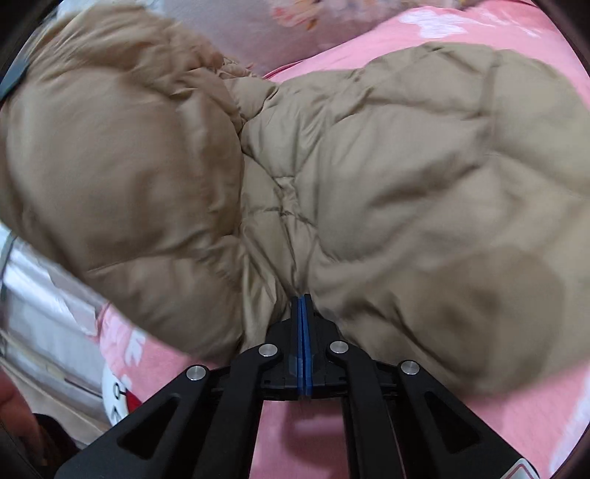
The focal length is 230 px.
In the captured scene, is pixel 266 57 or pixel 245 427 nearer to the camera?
pixel 245 427

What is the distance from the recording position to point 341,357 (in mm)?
70

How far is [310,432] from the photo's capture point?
10.8 centimetres

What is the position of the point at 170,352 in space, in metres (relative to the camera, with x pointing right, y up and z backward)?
(-0.152, -0.128, -0.226)

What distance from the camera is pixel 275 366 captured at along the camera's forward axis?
0.233 feet

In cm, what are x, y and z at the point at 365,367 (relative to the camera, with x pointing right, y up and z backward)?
(2.3, -3.9, -6.5)

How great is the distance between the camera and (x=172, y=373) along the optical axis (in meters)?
0.209

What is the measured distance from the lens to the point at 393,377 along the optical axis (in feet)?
0.212

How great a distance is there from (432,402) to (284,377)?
5.0 centimetres

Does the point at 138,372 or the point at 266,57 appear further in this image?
the point at 266,57

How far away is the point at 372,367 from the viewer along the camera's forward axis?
64 millimetres

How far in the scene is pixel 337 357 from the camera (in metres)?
0.071

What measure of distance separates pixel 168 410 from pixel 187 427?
0.012 meters

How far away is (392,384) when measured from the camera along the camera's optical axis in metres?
0.062

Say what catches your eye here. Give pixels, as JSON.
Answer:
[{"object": "jacket hem", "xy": [295, 279]}]

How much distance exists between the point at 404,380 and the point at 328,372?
0.085ft
